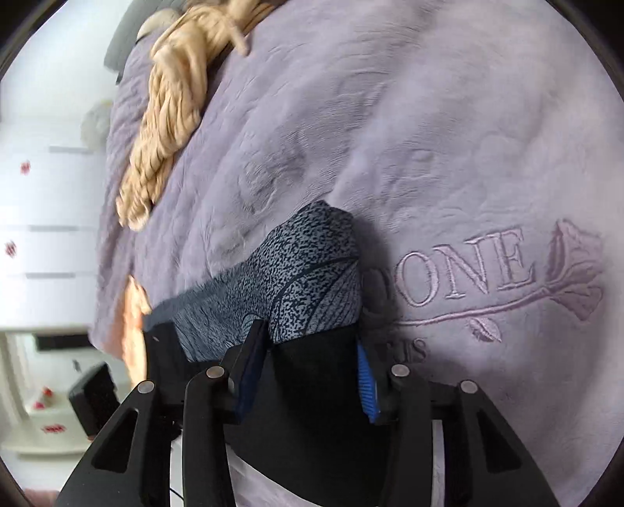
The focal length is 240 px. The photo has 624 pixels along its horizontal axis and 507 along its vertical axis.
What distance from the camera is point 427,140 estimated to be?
99 millimetres

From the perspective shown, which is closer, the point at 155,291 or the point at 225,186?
the point at 225,186

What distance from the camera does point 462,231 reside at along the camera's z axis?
0.097 m

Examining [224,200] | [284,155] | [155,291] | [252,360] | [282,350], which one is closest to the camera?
[252,360]

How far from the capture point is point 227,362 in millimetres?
86

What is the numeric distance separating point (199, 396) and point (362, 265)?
10.6 cm

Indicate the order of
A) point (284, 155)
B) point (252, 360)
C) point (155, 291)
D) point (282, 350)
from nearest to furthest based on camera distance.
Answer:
point (252, 360) → point (282, 350) → point (284, 155) → point (155, 291)

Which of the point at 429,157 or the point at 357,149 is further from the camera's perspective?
the point at 357,149

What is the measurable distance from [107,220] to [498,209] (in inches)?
36.33

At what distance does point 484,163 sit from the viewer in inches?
3.32

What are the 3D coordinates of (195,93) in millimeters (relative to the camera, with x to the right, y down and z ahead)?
(-172, -266, 276)

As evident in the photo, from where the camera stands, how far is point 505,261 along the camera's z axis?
0.082 metres

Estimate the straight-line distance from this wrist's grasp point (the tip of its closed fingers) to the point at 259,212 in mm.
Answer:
98

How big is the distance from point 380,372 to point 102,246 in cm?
89.7

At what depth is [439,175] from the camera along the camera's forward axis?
3.97 inches

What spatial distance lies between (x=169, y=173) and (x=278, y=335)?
1.396 feet

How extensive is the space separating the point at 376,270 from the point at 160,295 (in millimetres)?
408

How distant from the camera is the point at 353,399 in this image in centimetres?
9.6

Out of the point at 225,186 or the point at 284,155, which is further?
the point at 225,186

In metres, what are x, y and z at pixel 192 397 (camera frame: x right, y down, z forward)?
(-0.036, 0.043, 0.062)

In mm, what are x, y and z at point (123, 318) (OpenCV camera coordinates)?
(-613, 181, 620)

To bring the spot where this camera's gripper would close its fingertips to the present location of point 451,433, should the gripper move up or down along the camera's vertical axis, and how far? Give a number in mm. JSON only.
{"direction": "down", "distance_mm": 20}

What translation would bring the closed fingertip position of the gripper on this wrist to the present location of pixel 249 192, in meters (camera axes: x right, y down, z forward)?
(-0.044, -0.091, 0.045)

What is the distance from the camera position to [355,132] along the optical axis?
124 mm

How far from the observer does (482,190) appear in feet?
0.287

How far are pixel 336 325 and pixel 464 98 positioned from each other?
0.134 meters

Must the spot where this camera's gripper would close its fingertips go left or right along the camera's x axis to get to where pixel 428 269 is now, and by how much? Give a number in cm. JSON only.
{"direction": "right", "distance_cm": 6.1}
